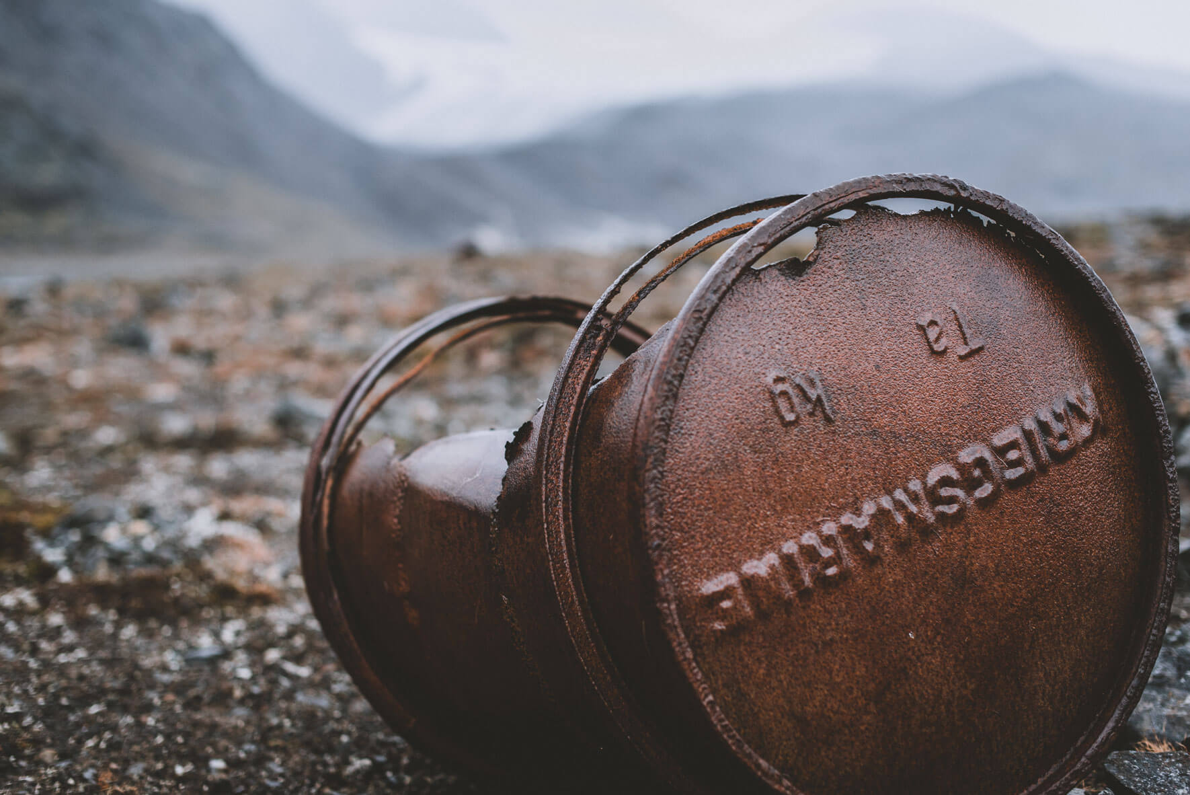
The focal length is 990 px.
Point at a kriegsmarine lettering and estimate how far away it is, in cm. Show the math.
Pixel: (899, 516)
Edges: (698, 620), (1098, 409)
Apparent size = sqrt((1098 - 698)**2 + (620 - 409)**2) = 452 px
Physical size ~ 40.0 cm
Distance = focal length * physical size / apparent size = 990 * 40.0 / 452 = 87.6 cm
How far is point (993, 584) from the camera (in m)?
0.892
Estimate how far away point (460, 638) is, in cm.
107.5
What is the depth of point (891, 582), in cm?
86.9
